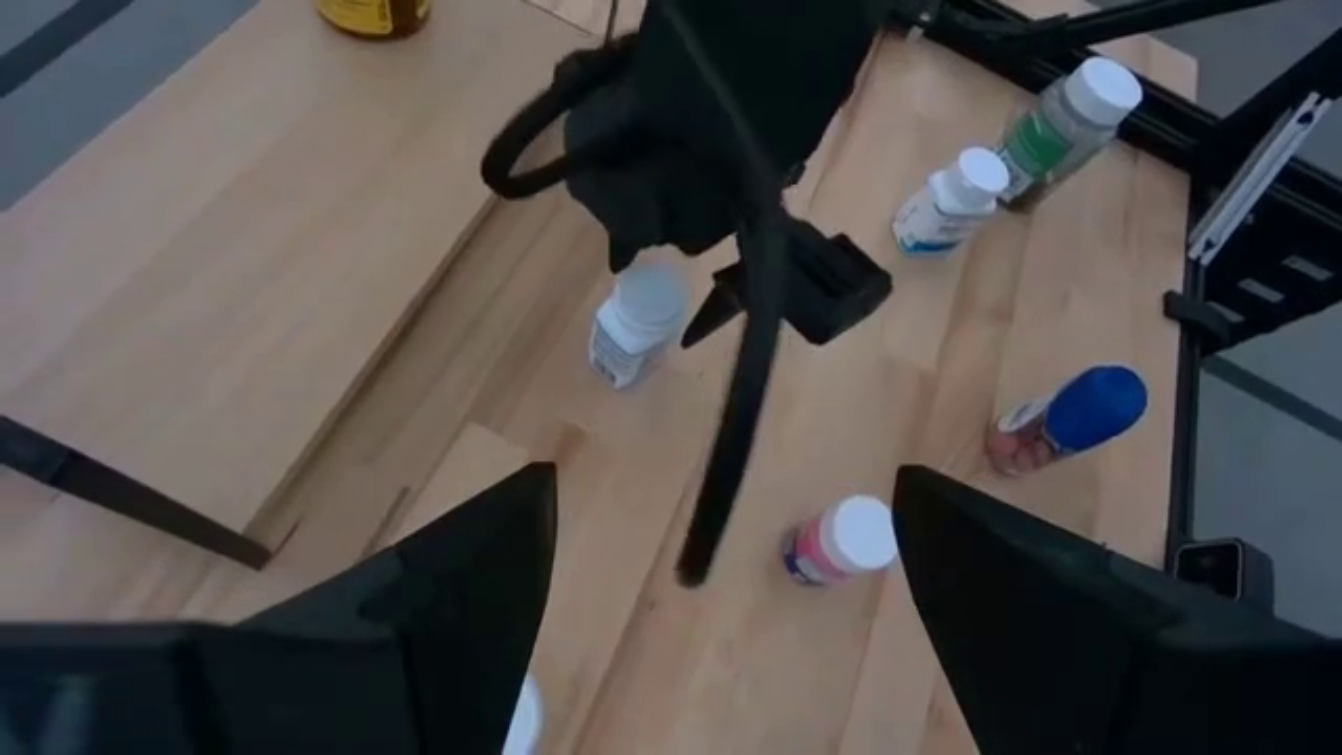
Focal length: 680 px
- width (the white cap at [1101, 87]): 5.0 cm
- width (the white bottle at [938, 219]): 5.0 cm
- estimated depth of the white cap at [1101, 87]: 50.4 cm
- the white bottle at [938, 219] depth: 49.9 cm
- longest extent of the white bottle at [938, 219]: 9.2 cm
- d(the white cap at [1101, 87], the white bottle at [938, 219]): 16.2 cm
